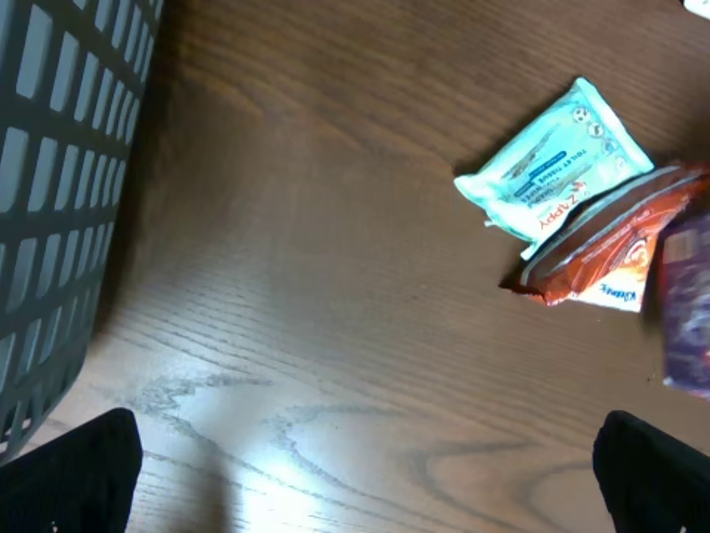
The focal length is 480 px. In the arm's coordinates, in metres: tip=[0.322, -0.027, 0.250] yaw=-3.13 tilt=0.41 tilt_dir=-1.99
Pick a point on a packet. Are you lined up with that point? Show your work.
Packet: at (573, 156)
Spot straight below the gripper: (299, 283)
Error right in the picture ≈ 0.190 m
Error up in the picture ≈ 0.092 m
Picture right, in the arm's axes = (cos(yaw), sin(yaw)) = (cos(-3.13), sin(-3.13)) = (-1.000, -0.012)
Picture up, in the arm's axes = (-sin(yaw), cos(yaw)) = (0.012, -1.000)
Move = error right × picture right + error up × picture up = 0.190 × (-1.000, -0.012) + 0.092 × (0.012, -1.000) = (-0.189, -0.094) m
Target = tip + move = (0.322, -0.027) + (-0.189, -0.094) = (0.133, -0.121) m
Length of the move = √((-0.189)² + (-0.094)²) = 0.211 m
Lined up (within 0.02 m)? 0.211 ≥ 0.02, so no
